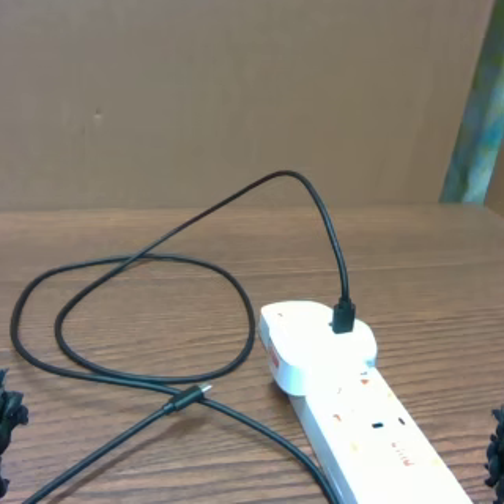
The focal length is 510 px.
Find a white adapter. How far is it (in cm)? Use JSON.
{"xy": [381, 463], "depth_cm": 28.0}
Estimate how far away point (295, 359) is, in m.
0.317
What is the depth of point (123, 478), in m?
0.288
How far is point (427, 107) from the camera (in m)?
0.657
